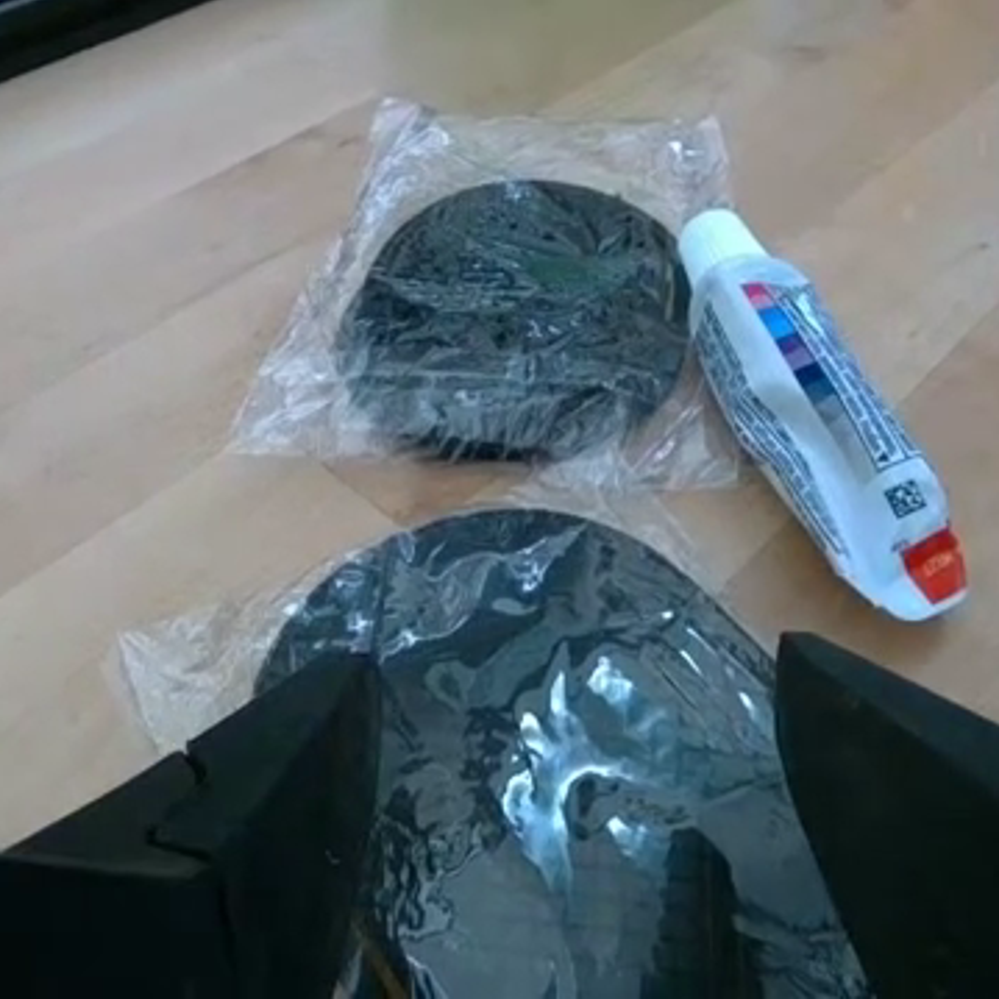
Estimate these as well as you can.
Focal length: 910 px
If the small white tube seen at 813,416 were pushed to the left in the image, would it end up nearer the photo's centre?
yes
An arrow drawn on the photo from the small white tube seen at 813,416 to the wrapped round packet seen at 549,724 points which way horizontally, right or left?
left
